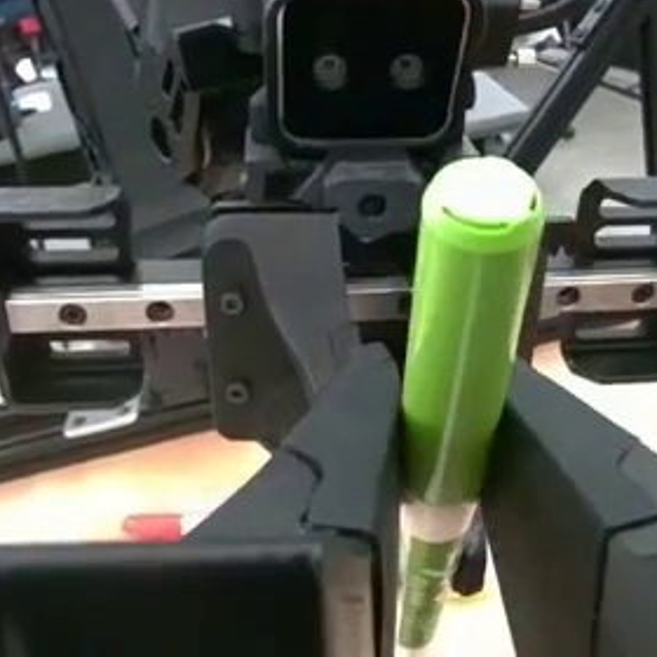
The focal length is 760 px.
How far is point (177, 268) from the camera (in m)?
0.192
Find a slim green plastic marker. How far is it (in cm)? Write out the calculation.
Pixel: (465, 364)
Opposite edges: (401, 397), (504, 407)
Apparent span = √((504 − 401)² + (407 − 397)²) = 103 px
True span ≈ 1.1 cm
Distance = focal length × true span ÷ apparent span = 760 × 1.1 ÷ 103 = 8.1 cm
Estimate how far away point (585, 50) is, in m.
0.472
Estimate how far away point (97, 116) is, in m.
0.457
